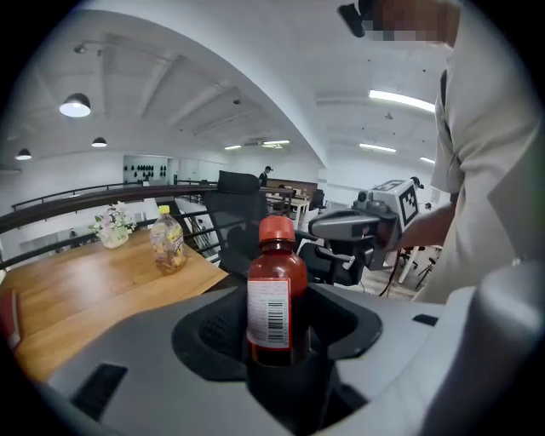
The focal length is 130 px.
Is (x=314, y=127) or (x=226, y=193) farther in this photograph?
(x=314, y=127)

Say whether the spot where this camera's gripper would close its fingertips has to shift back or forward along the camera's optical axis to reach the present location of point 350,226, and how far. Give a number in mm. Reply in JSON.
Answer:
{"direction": "forward", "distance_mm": 53}

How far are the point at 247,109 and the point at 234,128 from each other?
1479 millimetres

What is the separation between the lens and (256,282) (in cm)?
8.2

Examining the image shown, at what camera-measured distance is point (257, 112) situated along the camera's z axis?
3284 mm

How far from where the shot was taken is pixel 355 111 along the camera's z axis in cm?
235.5

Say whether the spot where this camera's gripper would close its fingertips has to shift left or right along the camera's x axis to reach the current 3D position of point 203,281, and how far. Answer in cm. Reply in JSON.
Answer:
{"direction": "left", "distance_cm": 21.4}

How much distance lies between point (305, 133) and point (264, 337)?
2.964 m

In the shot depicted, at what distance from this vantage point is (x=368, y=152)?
3965 millimetres

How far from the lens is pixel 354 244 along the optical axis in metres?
0.205

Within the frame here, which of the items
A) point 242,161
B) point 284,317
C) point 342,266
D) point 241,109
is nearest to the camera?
point 284,317

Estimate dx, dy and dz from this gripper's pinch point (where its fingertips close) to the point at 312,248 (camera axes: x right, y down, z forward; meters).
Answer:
(0.363, 0.226, 1.093)

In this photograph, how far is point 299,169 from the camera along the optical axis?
18.073ft

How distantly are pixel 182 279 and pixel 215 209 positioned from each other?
543 mm

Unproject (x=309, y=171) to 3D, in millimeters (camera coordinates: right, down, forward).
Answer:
(1564, -2120, 5330)

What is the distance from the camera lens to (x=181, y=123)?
12.239 ft

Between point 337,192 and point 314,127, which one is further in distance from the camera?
point 337,192

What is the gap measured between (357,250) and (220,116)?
17.499 ft

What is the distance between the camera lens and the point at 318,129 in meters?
2.986

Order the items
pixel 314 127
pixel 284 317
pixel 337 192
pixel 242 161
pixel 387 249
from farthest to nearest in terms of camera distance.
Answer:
1. pixel 242 161
2. pixel 337 192
3. pixel 314 127
4. pixel 387 249
5. pixel 284 317

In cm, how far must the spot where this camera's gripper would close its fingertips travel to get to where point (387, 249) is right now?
19.0

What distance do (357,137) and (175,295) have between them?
5.508 m

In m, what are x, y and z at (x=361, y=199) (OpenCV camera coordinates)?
(0.159, -0.036, 0.205)

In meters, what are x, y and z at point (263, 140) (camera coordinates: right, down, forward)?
(-0.455, -3.492, 5.072)

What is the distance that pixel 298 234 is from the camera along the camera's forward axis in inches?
34.95

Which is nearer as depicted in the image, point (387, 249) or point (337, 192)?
point (387, 249)

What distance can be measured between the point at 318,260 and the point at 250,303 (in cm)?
104.1
